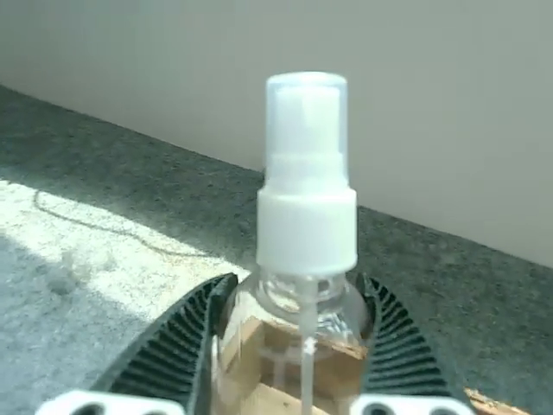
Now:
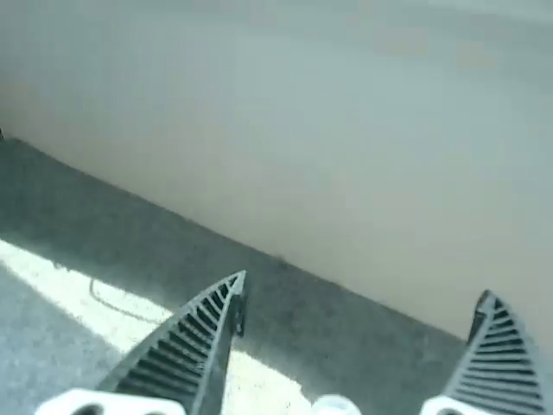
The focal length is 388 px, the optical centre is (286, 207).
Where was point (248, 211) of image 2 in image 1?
[226, 117]
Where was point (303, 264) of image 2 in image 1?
hidden
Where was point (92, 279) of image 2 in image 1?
[38, 191]
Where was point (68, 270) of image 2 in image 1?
[9, 183]
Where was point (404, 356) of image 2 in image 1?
[417, 261]
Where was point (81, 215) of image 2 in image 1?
[30, 134]
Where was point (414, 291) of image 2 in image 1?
[425, 191]
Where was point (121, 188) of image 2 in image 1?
[79, 111]
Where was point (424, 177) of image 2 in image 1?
[440, 30]
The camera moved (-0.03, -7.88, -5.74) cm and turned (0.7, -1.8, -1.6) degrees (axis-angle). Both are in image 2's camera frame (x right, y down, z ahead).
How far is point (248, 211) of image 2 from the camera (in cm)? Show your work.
Same point in image 1: (226, 117)
Lens distortion: small
Without the rotation = (226, 117) rotated by (-0.7, 1.8, 1.6) degrees = (241, 121)
Disparity in y = 121 - 211 = -90 px
Pixels from centre = 121 - 207 = -86 px
Depth = (focal length * move down - pixels from centre * move ahead) / disparity = (388 * (-7.88) - (-86) * (-5.74)) / (-90) = (-3057.44 - 493.64) / (-90) = -3551.08 / (-90) = 39.5 cm
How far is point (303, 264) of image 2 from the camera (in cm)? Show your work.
Same point in image 1: hidden, so can't triangulate
Estimated depth ≈ 38.8 cm
